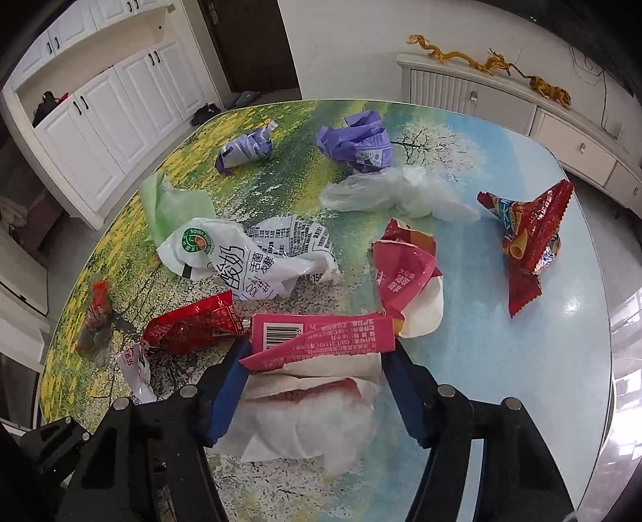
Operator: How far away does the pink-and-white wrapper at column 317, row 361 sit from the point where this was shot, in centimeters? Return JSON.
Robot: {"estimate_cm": 9.8}
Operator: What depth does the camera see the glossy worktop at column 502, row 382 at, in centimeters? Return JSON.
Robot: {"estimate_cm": 10.2}
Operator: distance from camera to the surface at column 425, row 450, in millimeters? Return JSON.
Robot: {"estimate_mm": 95}
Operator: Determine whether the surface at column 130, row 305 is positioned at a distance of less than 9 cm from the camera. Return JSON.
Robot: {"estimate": false}
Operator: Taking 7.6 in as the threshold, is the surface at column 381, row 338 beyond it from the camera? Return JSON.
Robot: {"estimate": false}
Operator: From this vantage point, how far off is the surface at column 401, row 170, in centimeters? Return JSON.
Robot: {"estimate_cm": 15.0}
